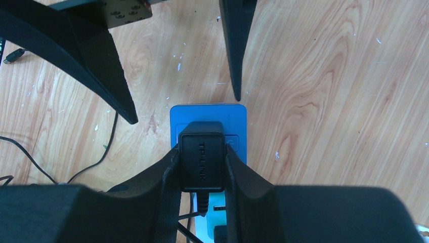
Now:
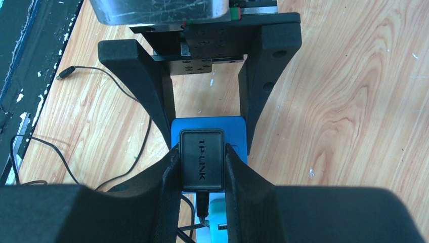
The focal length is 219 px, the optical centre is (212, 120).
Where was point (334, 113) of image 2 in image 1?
[300, 98]
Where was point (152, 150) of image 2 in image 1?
[121, 138]
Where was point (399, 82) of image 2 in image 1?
[362, 67]
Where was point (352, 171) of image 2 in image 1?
[314, 153]
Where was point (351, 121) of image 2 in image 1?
[316, 106]
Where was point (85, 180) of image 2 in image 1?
[53, 170]
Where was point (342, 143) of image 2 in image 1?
[306, 127]
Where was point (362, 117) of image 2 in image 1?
[326, 102]
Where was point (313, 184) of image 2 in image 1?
[278, 165]
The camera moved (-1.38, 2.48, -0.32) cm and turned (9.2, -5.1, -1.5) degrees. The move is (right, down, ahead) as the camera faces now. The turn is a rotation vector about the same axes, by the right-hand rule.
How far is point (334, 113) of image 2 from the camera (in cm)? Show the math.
In image 1: (300, 98)
Lens distortion: small
Corrected for the turn = (300, 98) rotated by (-9.2, 5.1, 1.5) degrees = (323, 136)
Shift in y = 136 - 113 = 23 px
Pixels from centre = 136 - 120 = 16 px
Depth = (focal length × move down - pixels from centre × move ahead) / shift = (219 × 2.48 - 16 × (-0.32)) / 23 = (543.12 - (-5.12)) / 23 = 548.24 / 23 = 23.8 cm
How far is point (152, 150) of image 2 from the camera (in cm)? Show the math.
In image 1: (121, 138)
Lens distortion: small
Corrected for the turn = (121, 138) rotated by (-9.2, 5.1, 1.5) degrees = (140, 171)
Shift in y = 171 - 150 = 21 px
Pixels from centre = 171 - 120 = 51 px
Depth = (focal length × move down - pixels from centre × move ahead) / shift = (219 × 2.48 - 51 × (-0.32)) / 21 = (543.12 - (-16.32)) / 21 = 559.44 / 21 = 26.6 cm
